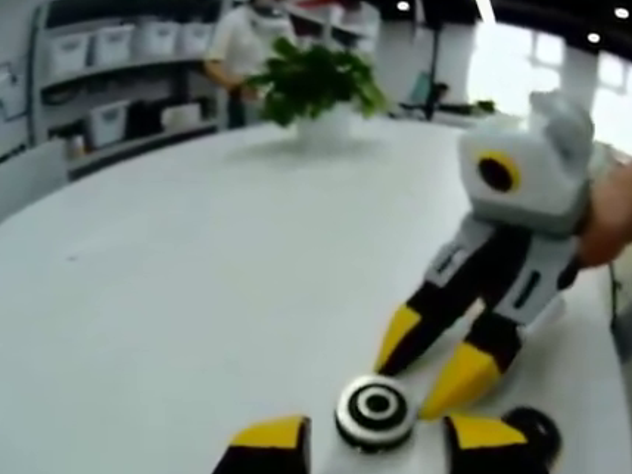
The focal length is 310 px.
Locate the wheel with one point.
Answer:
(374, 411)

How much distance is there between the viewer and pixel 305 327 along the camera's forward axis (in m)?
0.221

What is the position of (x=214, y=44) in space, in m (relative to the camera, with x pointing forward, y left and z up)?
(1.360, 0.568, 1.003)

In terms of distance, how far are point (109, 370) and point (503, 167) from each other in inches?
11.27

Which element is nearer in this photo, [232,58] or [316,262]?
[316,262]

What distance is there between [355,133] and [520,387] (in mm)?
1003

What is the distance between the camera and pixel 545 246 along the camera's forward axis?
14.2 cm

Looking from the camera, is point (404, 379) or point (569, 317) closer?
point (404, 379)

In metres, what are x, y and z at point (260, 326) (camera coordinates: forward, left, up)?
(0.223, 0.043, -0.064)

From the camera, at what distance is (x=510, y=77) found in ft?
11.611

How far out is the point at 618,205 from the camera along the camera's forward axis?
14.3 cm

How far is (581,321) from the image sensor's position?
199 millimetres

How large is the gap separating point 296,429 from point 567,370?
0.201 metres

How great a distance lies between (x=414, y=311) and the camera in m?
0.179

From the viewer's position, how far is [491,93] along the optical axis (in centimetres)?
377.6

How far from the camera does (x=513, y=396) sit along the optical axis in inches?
5.85

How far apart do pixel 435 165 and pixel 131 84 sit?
2.334 m

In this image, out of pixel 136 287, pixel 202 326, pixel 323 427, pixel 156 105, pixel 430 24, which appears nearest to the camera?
pixel 323 427
